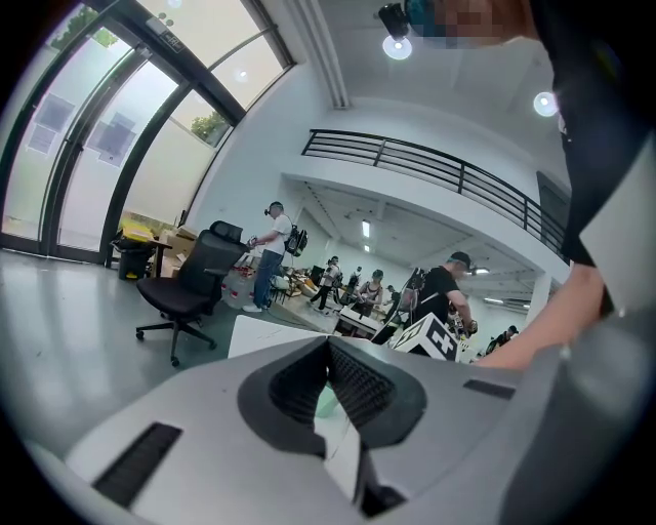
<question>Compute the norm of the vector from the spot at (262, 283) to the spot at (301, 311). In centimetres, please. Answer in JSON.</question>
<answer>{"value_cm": 181}</answer>
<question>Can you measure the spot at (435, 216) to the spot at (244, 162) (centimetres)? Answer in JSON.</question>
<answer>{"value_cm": 310}</answer>
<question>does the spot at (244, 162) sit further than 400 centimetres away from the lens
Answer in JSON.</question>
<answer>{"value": false}</answer>
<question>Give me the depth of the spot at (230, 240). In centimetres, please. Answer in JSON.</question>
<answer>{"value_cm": 136}</answer>
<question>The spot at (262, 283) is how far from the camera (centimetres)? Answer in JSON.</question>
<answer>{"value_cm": 204}</answer>
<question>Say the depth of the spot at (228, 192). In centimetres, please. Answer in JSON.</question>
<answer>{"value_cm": 198}</answer>
